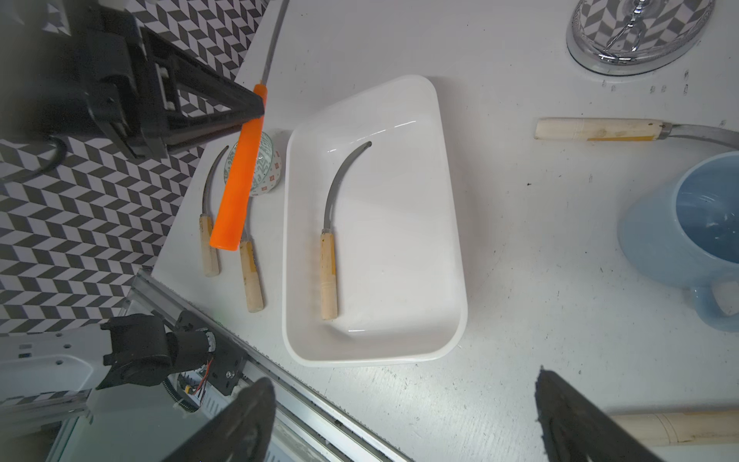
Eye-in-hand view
Q: Say the depth of the wooden-handled sickle near x=328, y=271.
A: 15.4 inches.
Q: How far from the camera would you say the spot at pixel x=411, y=112 is?
A: 16.2 inches.
Q: Please identify which of the spot at pixel x=199, y=404 and the spot at pixel x=440, y=297 is nearest the camera.
A: The spot at pixel x=440, y=297.
Q: Check whether the distance from the camera to the spot at pixel x=340, y=49 is below 40 inches.
A: Yes.
Q: Say whether the spot at pixel x=397, y=124 is located less than 30 inches from the camera that shot this.
A: Yes.
